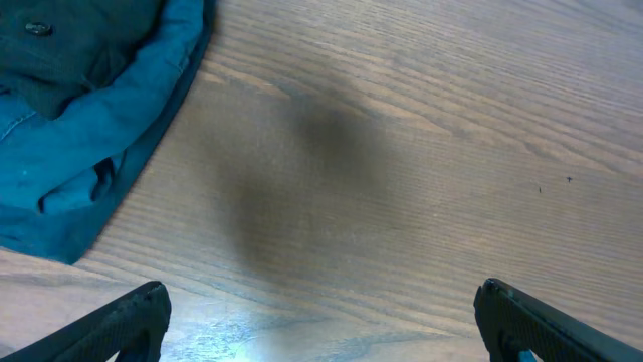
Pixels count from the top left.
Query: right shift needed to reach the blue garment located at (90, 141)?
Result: no
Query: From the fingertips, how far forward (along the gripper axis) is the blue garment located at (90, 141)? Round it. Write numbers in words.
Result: thirteen centimetres
